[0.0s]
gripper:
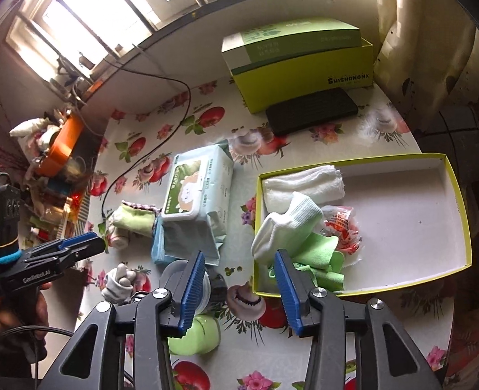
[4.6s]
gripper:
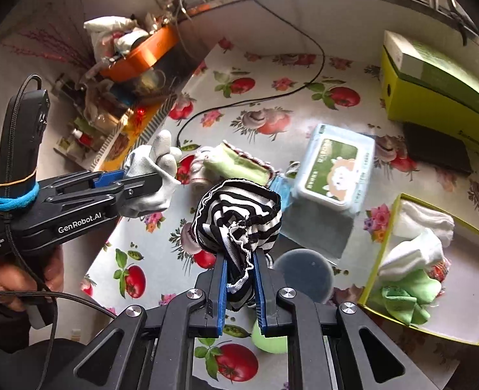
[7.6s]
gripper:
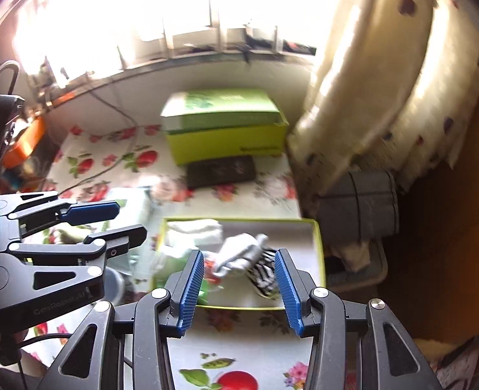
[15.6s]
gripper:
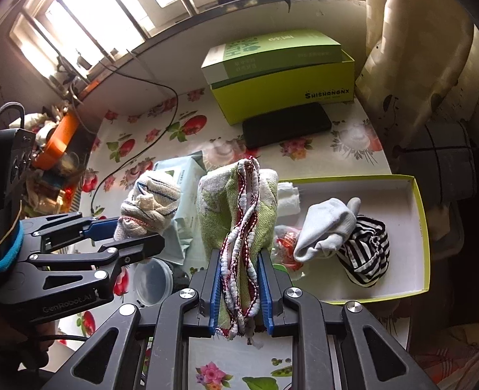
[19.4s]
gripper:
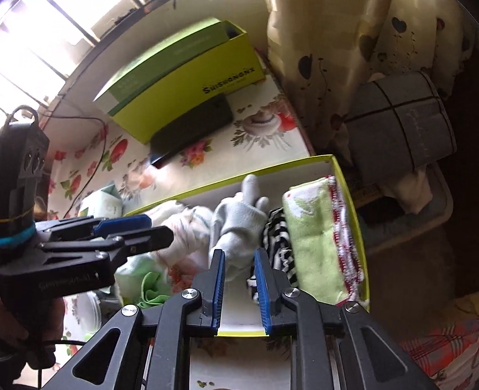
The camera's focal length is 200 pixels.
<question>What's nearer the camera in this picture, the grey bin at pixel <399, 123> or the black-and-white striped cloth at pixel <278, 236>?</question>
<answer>the black-and-white striped cloth</answer>
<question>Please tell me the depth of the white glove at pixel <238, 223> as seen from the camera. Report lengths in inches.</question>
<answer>~6.5 inches</answer>
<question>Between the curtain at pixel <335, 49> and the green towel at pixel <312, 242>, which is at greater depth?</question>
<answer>the curtain</answer>
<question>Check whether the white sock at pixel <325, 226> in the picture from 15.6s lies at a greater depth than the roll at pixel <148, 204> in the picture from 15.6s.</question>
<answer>yes</answer>
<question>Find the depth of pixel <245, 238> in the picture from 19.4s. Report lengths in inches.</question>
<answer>~6.5 inches</answer>
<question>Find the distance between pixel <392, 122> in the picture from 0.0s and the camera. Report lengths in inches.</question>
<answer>~9.8 inches</answer>
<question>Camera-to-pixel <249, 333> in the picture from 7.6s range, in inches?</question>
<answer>~10.5 inches</answer>
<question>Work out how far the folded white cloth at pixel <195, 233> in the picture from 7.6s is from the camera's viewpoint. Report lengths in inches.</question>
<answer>~13.5 inches</answer>
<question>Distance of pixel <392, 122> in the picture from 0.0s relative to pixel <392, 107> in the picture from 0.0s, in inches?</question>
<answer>~1.7 inches</answer>
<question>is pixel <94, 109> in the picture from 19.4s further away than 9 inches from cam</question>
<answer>yes</answer>
